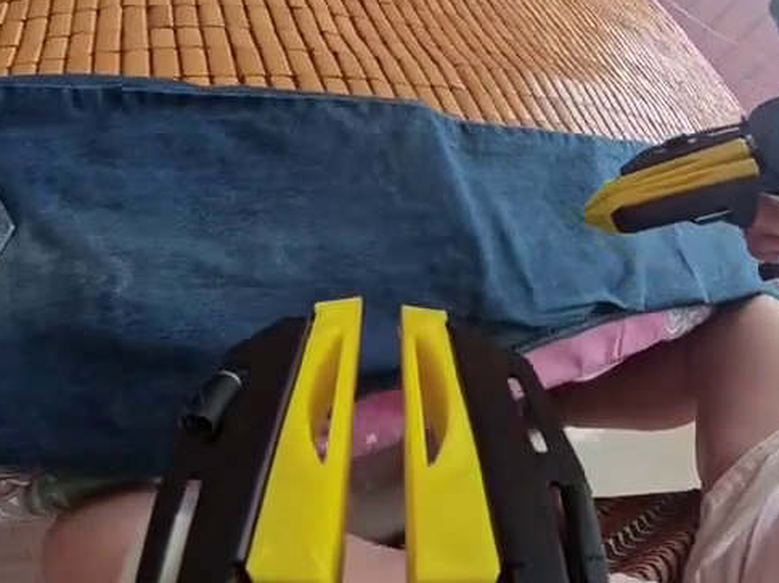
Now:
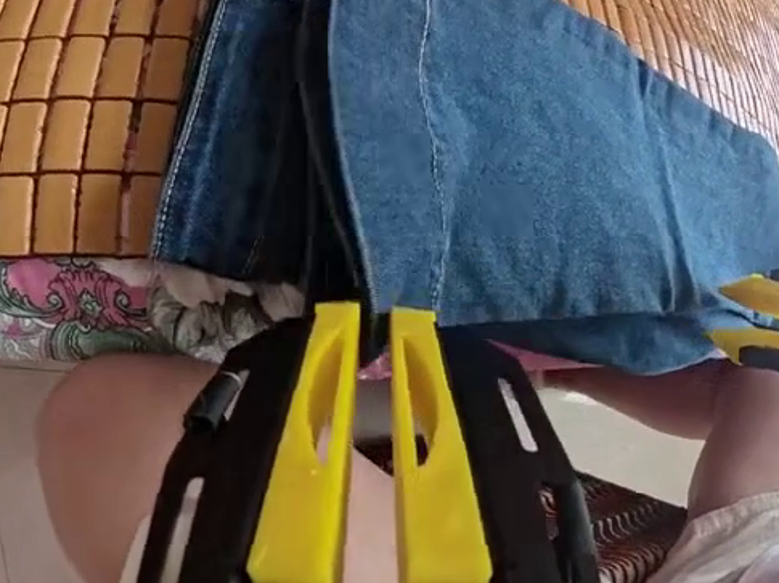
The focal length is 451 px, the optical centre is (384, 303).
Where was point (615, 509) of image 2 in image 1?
[631, 515]
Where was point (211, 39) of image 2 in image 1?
moved
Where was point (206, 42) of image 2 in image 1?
moved
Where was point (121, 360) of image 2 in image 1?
[92, 501]
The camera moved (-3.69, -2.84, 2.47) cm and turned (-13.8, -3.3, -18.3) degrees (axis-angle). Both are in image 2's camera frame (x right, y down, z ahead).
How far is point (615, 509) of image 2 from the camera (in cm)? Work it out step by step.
Match in image 1: (631, 515)
Lens distortion: too large to triangulate
Depth by eye ≈ 47.6 cm
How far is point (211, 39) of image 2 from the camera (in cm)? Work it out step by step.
Match in image 1: it moved, so can't triangulate
Depth by eye ≈ 19.1 cm
